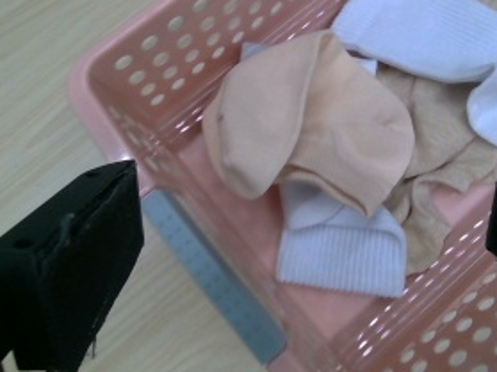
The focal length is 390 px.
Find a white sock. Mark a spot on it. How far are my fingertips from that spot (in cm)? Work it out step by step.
Where the fingertips would meet: pixel (312, 184), depth ~ 11.4 cm
White sock: pixel (341, 248), depth ~ 21.6 cm
Ahead = object depth - fingertip depth = 21.6 - 11.4 = 10.2 cm
Right of the fingertips ~ 2.5 cm
Down from the fingertips ~ 4.3 cm
Total distance = sqrt(ahead**2 + right**2 + down**2) = sqrt(10.2**2 + 2.5**2 + 4.3**2) = 11.3 cm
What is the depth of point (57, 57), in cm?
25.3
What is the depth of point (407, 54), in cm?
22.9
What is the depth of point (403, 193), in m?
0.219
